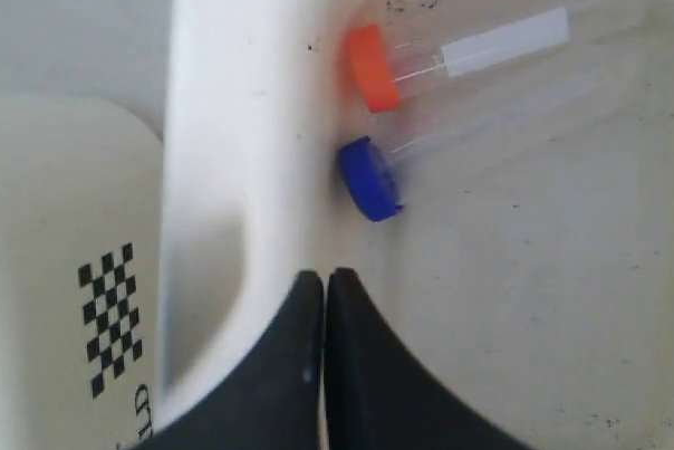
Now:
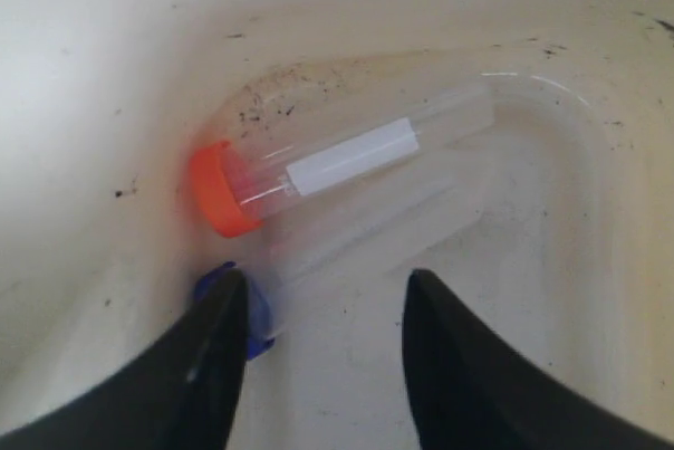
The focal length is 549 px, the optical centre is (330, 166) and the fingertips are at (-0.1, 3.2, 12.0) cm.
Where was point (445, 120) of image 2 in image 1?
[595, 16]
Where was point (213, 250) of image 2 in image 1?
[353, 126]
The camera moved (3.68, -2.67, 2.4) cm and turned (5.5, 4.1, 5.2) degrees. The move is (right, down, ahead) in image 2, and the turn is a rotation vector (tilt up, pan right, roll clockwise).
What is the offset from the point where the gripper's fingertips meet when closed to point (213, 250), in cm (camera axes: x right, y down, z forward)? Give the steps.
In image 1: (353, 126)
Lens distortion: small
With the camera's turn undone = (353, 126) rotated by (-5.5, -4.1, -5.2) degrees = (312, 179)
Disparity in x = 312 - 213 = 99 px
Pixels from centre = 312 - 330 = -18 px
Depth = (focal length * move right - pixels from centre * move ahead) / disparity = (549 * 3.68 - (-18) * 2.4) / 99 = (2020.32 - (-43.2)) / 99 = 2063.52 / 99 = 20.8 cm
Right of the camera = (x - centre x) * depth / focal length = (213 - 330) * 20.8 / 549 = -4.4 cm
Down from the camera = (y - centre y) * depth / focal length = (250 - 166) * 20.8 / 549 = 3.2 cm
Offset = (right, down, depth) - fingertips = (-4.4, 3.2, 20.8) - (-0.1, 3.2, 12.0) = (-4.3, 0.0, 8.8) cm
Between the fingers? no
